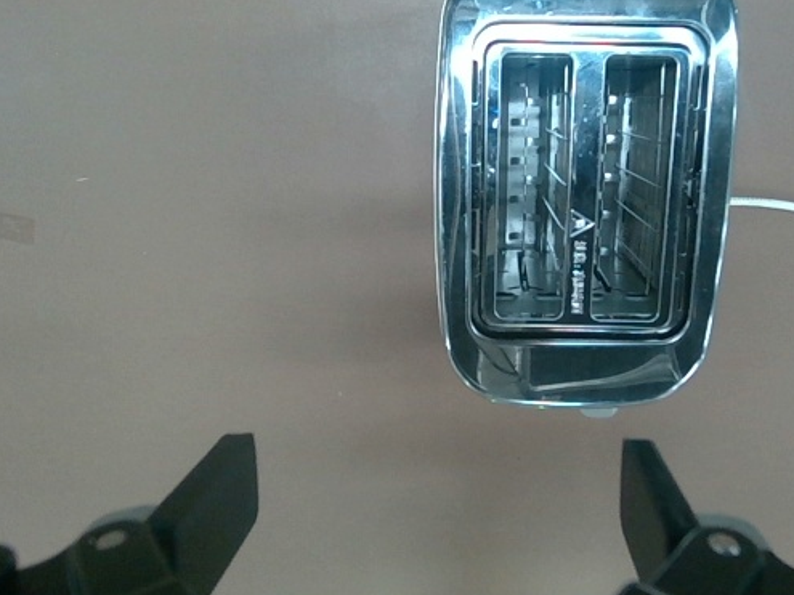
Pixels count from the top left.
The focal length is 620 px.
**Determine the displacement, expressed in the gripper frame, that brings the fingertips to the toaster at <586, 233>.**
It's 0.065 meters to the right, 0.038 meters up and 0.165 meters forward.

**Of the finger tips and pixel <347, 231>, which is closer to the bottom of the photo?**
The finger tips are nearer the bottom of the photo than pixel <347, 231>.

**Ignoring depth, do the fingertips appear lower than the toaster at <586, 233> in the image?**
Yes.

